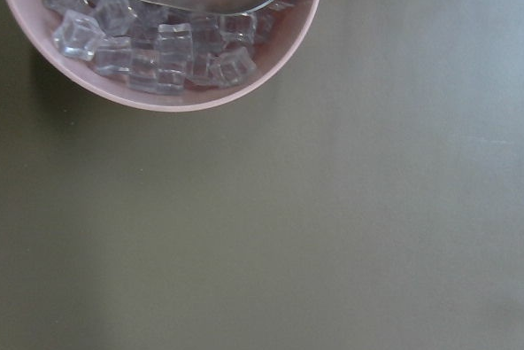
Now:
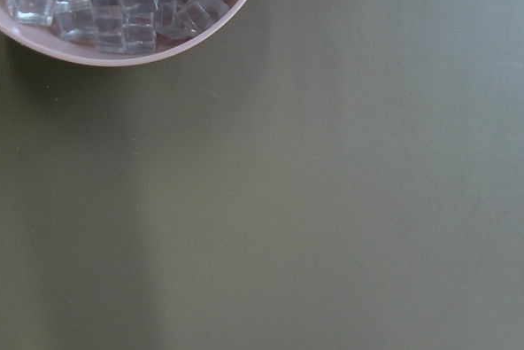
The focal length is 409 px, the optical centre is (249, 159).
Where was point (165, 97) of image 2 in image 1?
[178, 134]
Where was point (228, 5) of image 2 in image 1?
[256, 64]
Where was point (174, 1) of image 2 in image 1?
[208, 54]
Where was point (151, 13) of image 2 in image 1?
[185, 62]
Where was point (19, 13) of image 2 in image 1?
[66, 48]
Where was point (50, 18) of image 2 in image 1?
[90, 53]
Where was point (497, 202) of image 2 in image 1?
[456, 257]
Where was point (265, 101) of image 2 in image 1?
[269, 147]
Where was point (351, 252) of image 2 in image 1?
[329, 293]
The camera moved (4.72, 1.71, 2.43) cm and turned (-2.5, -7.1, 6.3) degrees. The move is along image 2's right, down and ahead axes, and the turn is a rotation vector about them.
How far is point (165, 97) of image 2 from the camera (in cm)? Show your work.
Same point in image 1: (178, 134)
Lens distortion: small
With the camera's turn undone = (178, 134) rotated by (2.5, 7.1, -6.3) degrees = (226, 122)
Parallax in x = 226 - 165 = 61 px
Pixels from centre = 226 - 249 = -23 px
Depth = (focal length * move right - pixels from centre * move ahead) / parallax = (409 * 4.72 - (-23) * 2.43) / 61 = (1930.48 - (-55.89)) / 61 = 1986.37 / 61 = 32.6 cm
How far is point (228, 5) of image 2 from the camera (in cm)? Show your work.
Same point in image 1: (256, 64)
Lens distortion: small
With the camera's turn undone = (256, 64) rotated by (2.5, 7.1, -6.3) degrees = (296, 41)
Parallax in x = 296 - 228 = 68 px
Pixels from centre = 296 - 249 = 47 px
Depth = (focal length * move right - pixels from centre * move ahead) / parallax = (409 * 4.72 - 47 * 2.43) / 68 = (1930.48 - 114.21) / 68 = 1816.27 / 68 = 26.7 cm
